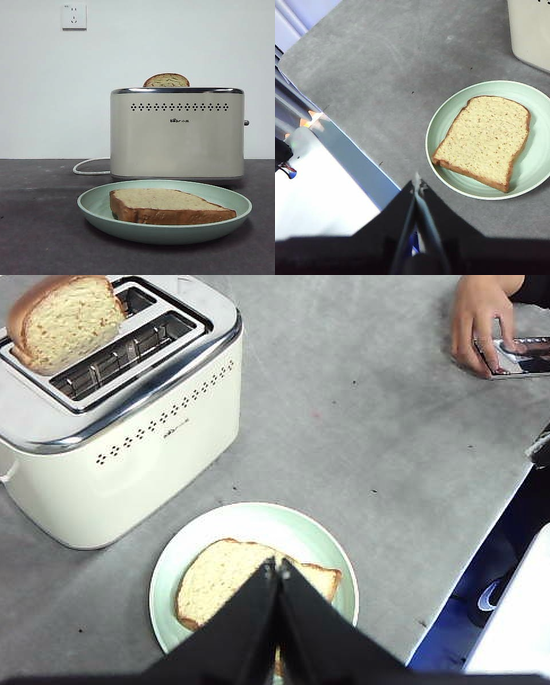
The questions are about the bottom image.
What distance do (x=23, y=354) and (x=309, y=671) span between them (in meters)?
0.44

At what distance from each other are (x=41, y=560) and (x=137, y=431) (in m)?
0.20

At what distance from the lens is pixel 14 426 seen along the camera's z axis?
1.306ft

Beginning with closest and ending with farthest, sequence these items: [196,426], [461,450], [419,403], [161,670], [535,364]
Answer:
[161,670]
[196,426]
[461,450]
[419,403]
[535,364]

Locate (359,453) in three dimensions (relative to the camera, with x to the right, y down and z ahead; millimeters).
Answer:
(105, -33, 640)

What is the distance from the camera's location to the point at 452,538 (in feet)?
1.89

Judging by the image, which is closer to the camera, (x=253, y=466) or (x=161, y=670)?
(x=161, y=670)

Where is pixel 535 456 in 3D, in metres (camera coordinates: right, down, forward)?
(0.162, -0.015, 0.320)

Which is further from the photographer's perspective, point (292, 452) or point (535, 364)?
point (535, 364)

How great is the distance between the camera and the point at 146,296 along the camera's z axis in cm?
50.4

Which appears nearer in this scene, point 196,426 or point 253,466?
point 196,426

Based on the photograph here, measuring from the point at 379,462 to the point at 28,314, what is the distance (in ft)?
1.35

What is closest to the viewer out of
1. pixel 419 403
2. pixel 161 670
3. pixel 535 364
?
pixel 161 670

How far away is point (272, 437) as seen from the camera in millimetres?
645

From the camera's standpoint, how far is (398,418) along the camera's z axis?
682 mm

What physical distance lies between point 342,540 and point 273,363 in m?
0.29

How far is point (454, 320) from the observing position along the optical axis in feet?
2.46

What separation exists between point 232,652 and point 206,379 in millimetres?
413

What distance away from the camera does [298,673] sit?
91 mm

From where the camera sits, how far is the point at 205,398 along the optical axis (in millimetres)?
494

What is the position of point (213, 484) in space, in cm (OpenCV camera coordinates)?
(-7.1, 0.6, 59.4)

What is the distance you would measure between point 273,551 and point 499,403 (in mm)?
401

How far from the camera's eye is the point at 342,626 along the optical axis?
0.306 feet
